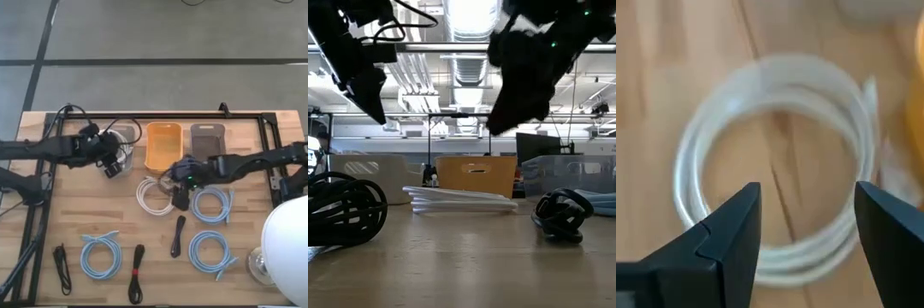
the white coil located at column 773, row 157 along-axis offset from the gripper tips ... 0.115 m
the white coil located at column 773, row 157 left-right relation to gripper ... left
